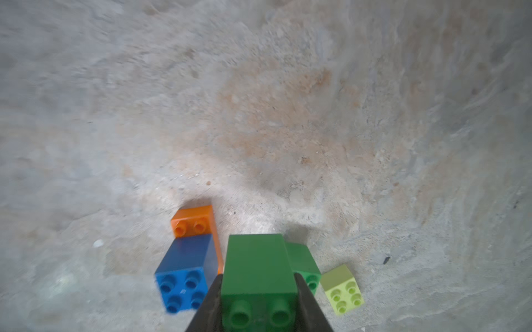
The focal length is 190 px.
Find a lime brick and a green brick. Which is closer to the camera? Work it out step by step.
Lime brick: pixel (339, 282), depth ≈ 18.4 cm
Green brick: pixel (259, 288), depth ≈ 7.6 cm
Comparison: 7.6 < 18.4
Answer: green brick
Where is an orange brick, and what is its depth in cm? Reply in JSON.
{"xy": [192, 222], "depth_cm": 15.2}
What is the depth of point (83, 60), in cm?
13.6
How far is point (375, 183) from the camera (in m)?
0.177
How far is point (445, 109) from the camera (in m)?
0.163
